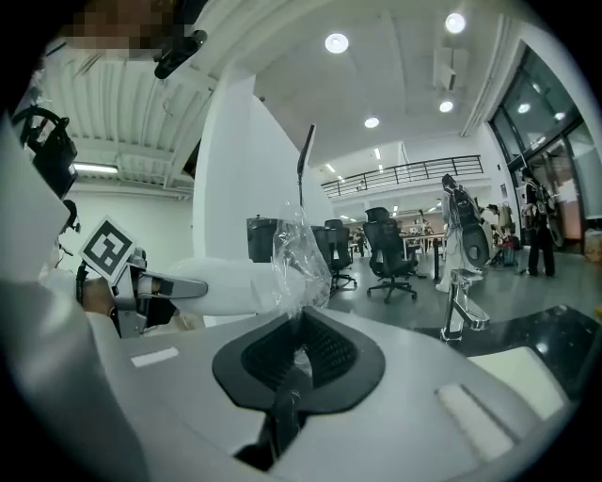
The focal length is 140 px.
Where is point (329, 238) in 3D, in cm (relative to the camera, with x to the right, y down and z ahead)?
(41.6, 1.0, 221.9)

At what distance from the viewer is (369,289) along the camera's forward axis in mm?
1863

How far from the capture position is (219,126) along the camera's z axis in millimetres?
603

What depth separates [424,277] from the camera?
2.047m

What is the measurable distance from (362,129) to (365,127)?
0.140 m

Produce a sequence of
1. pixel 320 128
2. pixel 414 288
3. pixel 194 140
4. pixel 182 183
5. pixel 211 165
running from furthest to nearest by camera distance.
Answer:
pixel 320 128 → pixel 182 183 → pixel 414 288 → pixel 194 140 → pixel 211 165

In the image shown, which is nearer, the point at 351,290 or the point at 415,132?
the point at 351,290

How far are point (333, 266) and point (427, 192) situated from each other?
5022mm

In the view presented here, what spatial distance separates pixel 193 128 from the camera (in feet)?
4.041

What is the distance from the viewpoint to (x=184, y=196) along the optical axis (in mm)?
2932

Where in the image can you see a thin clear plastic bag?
(299,252)

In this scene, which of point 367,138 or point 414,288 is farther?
point 367,138

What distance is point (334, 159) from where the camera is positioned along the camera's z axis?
22.459ft

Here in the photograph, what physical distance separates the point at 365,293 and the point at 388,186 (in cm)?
475.8

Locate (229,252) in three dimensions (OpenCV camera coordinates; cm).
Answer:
(-36.5, 7.3, 64.9)

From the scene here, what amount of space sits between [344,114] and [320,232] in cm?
505.8

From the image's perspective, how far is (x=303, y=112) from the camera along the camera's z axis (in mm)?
4039

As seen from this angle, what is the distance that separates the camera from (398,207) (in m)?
5.467
